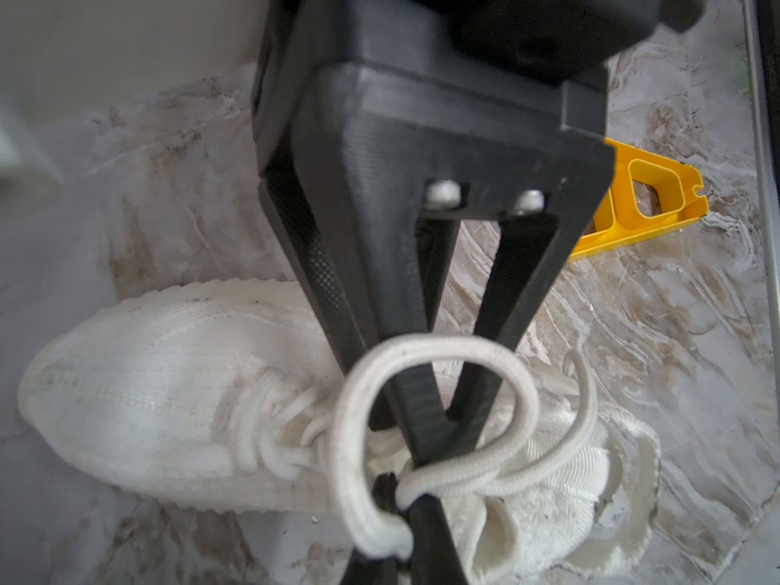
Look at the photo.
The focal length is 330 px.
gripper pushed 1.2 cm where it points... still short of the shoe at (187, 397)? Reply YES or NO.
YES

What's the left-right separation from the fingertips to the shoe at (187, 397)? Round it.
Seen from the wrist camera, the shoe at (187, 397) is offset from the fingertips by 8 cm to the left.

